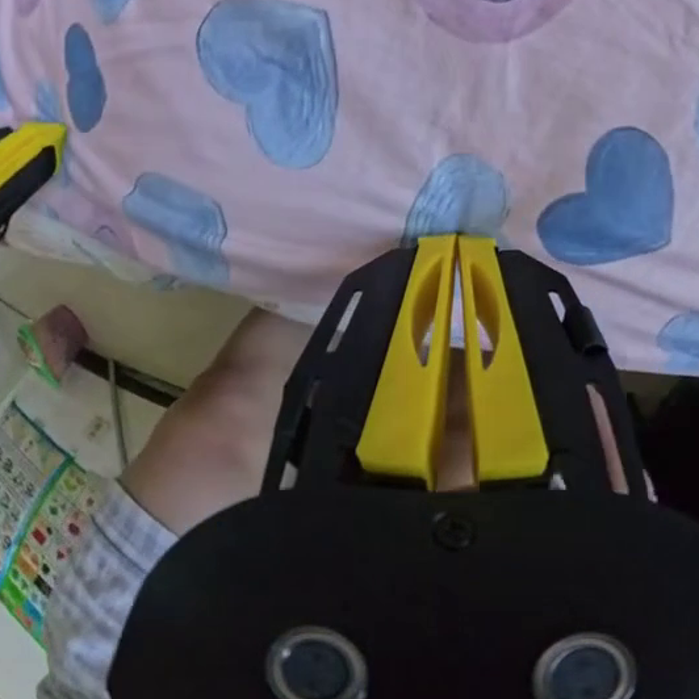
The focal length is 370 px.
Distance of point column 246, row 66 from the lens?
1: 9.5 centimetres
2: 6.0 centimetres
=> 1: 9.5 centimetres
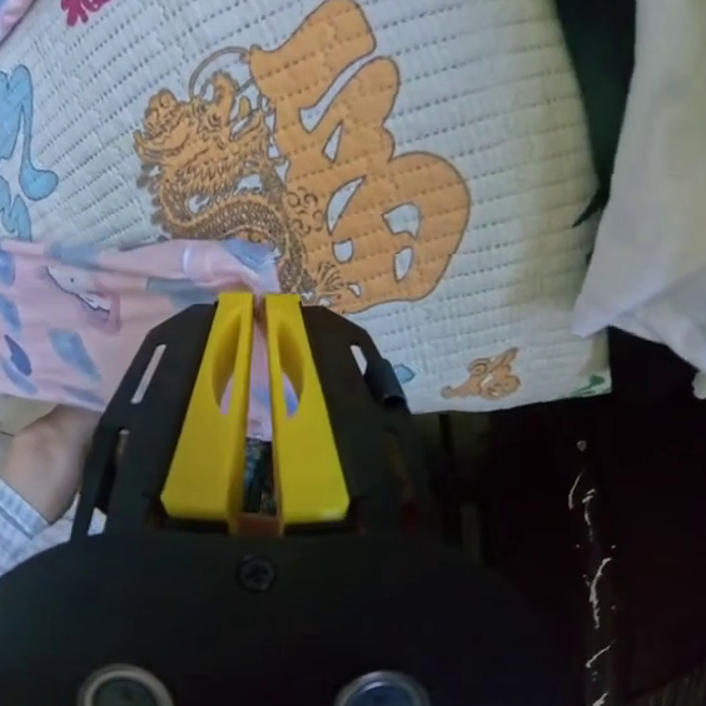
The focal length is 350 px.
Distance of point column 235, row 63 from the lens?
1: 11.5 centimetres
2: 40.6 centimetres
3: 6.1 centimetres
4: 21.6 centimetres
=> 1: 11.5 centimetres
